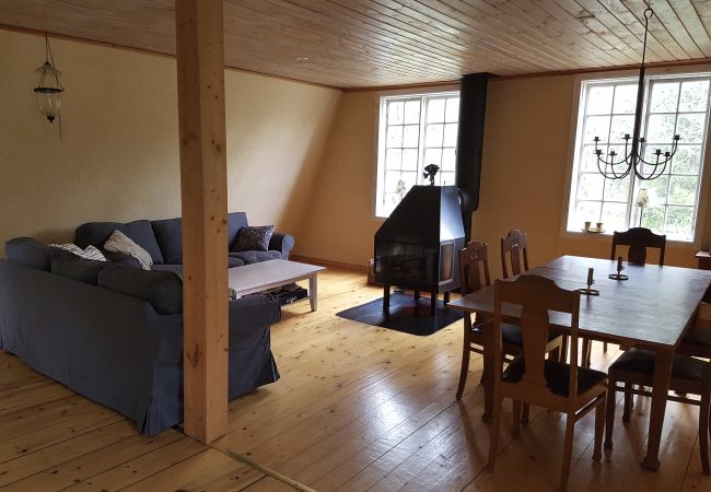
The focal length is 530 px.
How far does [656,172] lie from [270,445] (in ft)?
15.1

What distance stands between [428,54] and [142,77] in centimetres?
269

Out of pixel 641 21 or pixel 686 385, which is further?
pixel 641 21

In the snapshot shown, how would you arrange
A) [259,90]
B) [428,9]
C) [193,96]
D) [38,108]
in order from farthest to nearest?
1. [259,90]
2. [38,108]
3. [428,9]
4. [193,96]

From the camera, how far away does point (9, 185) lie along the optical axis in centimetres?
443

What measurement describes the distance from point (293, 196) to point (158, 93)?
2.52 metres

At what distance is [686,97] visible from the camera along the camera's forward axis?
509cm

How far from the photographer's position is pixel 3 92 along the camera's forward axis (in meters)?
4.21

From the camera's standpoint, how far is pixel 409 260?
541 centimetres

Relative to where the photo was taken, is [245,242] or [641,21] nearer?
[641,21]

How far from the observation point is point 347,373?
12.5 ft

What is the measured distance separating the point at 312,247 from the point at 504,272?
14.9 ft

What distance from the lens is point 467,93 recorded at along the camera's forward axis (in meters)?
5.79

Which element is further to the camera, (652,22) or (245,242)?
(245,242)

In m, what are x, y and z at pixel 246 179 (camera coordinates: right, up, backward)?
(-1.34, 0.81, -6.51)

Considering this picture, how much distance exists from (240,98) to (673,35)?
13.5ft

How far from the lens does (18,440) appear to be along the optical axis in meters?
2.79

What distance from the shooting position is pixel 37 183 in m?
4.62

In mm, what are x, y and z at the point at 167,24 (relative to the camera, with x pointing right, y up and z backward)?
(-1385, 1635, -3916)

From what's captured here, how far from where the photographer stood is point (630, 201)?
17.9 feet

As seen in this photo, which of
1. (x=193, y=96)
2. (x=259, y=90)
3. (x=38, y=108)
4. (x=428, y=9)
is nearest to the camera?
(x=193, y=96)

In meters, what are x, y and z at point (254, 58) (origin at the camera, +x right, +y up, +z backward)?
(-0.97, 1.80, -5.09)

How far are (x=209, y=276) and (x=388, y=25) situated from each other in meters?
2.24
